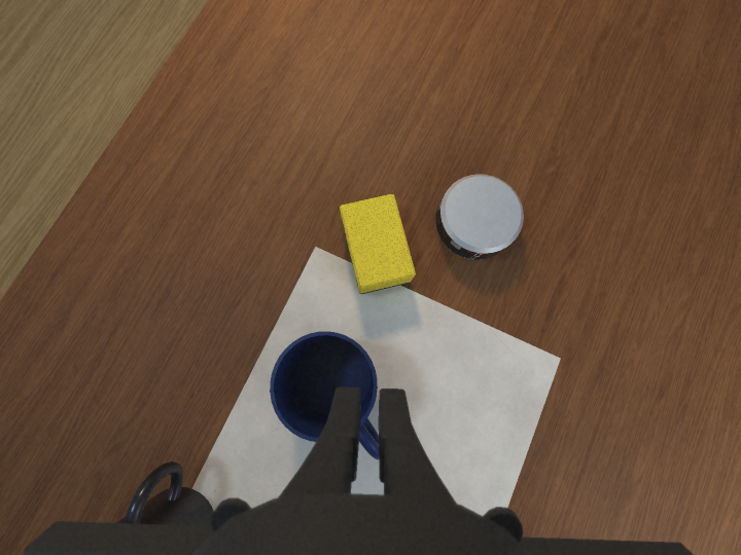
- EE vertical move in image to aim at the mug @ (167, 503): Down.
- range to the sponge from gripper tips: 26 cm.
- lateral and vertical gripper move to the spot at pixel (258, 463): Left: 11 cm / down: 16 cm.
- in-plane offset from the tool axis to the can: Right: 11 cm / up: 7 cm.
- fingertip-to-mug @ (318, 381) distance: 27 cm.
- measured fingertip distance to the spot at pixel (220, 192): 37 cm.
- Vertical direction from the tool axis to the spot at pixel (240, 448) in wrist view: Down.
